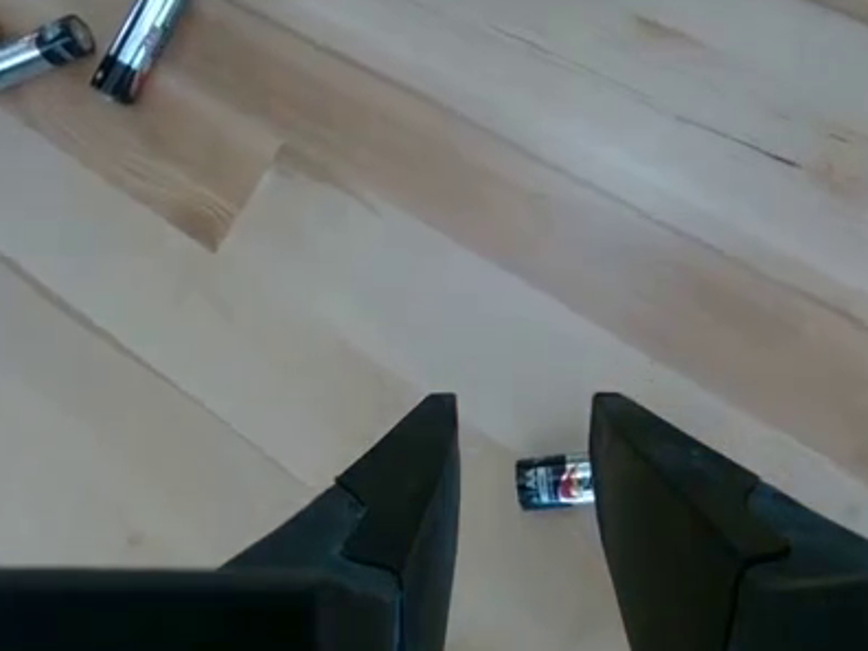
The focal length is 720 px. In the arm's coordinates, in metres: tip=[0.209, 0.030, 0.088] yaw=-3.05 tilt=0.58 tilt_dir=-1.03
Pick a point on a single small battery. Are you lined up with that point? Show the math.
Single small battery: at (553, 481)
Where the gripper would land: (584, 427)
Gap right in the picture ≈ -0.007 m
Gap up in the picture ≈ -0.014 m
Picture right, in the arm's axes = (cos(yaw), sin(yaw)) = (cos(-3.05), sin(-3.05)) = (-0.996, -0.091)
Picture up, in the arm's axes = (-sin(yaw), cos(yaw)) = (0.091, -0.996)
Move = gap right × picture right + gap up × picture up = -0.007 × (-0.996, -0.091) + (-0.014) × (0.091, -0.996) = (0.006, 0.015) m
New position = tip + move = (0.209, 0.030) + (0.006, 0.015) = (0.215, 0.045) m
Length of the move = √(0.006² + 0.015²) = 0.016 m
Lined up (within 0.02 m)? 0.016 < 0.02, so yes
